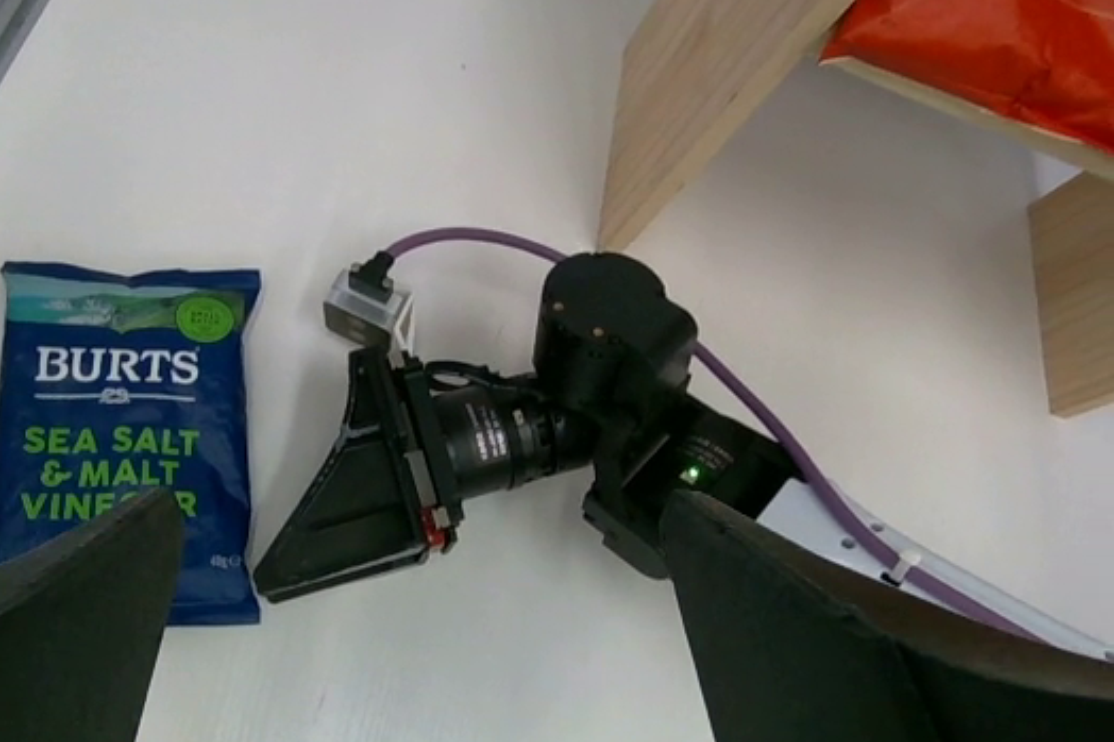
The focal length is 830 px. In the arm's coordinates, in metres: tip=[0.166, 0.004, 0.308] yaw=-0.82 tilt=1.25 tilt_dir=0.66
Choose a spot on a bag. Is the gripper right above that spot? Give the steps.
Bag: at (122, 394)
Where the gripper would land: (281, 648)
Offset right in the image ~ -0.090 m
Offset up in the image ~ 0.119 m
Image right, in the arm's axes = (cos(yaw), sin(yaw)) = (cos(-0.82), sin(-0.82)) = (0.682, -0.731)
Image up, in the arm's axes = (-sin(yaw), cos(yaw)) = (0.731, 0.682)
Move = offset right * image right + offset up * image up = -0.090 * (0.682, -0.731) + 0.119 * (0.731, 0.682) = (0.026, 0.147) m
New position = tip + move = (0.166, 0.004) + (0.026, 0.147) = (0.192, 0.151) m
Length of the move = sqrt(0.026**2 + 0.147**2) = 0.149 m
Lined up (within 0.02 m)? 0.149 >= 0.02, so no
